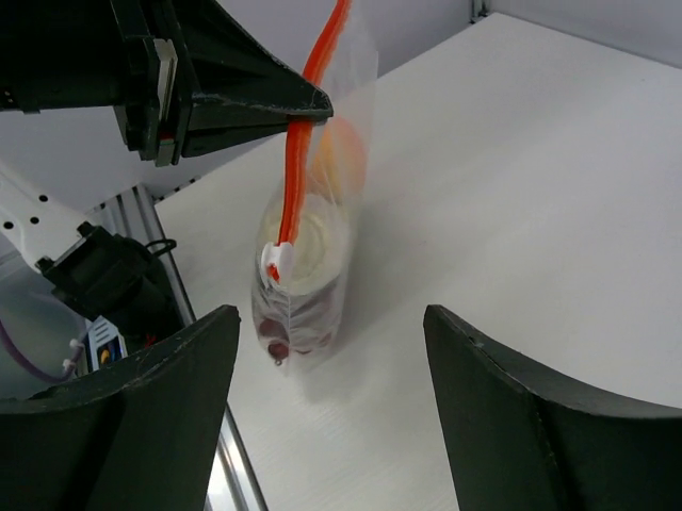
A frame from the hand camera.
The 3D distance between the spot at x=573, y=28 and the spot at x=374, y=464 comes to 0.715 metres.
The spot at x=183, y=20 and the spot at x=9, y=161 are 0.589 metres apart.
Taking depth into account, the spot at x=423, y=359 and the spot at x=62, y=28 are 0.351 metres apart.
The spot at x=183, y=20 has a depth from the camera of 0.192 metres.
From the viewpoint of this photo, the spot at x=573, y=28 is 0.660 metres away.
The front-to-back separation from the spot at x=62, y=28 back to the spot at x=423, y=359 is 0.235 metres.
The z-distance from the camera to the spot at x=9, y=161 is 0.607 metres.
